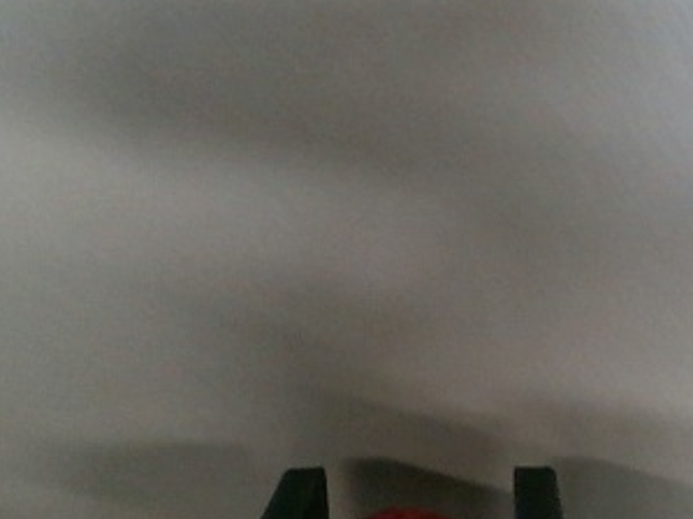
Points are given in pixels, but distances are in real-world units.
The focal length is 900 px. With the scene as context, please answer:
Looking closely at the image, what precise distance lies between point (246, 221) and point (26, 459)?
65 mm

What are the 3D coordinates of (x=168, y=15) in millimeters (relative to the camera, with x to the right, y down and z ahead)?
(-29, -41, 152)

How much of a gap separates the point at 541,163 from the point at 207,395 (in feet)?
0.24

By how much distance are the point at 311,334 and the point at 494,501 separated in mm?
46

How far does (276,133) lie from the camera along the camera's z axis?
155mm

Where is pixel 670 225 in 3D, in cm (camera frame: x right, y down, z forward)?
(5.5, -0.6, 14.6)

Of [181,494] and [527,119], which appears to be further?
[181,494]

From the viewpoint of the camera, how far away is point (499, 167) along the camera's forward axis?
0.15 metres

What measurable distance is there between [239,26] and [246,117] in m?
0.01

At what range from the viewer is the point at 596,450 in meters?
0.16

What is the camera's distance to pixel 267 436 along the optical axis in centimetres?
17.1

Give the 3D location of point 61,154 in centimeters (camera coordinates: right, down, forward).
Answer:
(-4.9, -1.9, 16.3)

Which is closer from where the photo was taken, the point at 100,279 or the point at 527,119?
the point at 527,119

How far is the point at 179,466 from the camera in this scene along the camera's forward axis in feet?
0.58

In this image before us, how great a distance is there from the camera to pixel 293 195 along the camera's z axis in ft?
0.52

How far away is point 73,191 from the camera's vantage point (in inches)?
6.47

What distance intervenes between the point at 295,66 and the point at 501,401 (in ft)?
0.23

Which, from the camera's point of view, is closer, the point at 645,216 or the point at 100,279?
the point at 645,216

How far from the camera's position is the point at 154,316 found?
0.552 ft

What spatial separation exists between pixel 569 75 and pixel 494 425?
0.210ft

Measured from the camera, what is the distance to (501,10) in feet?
0.46
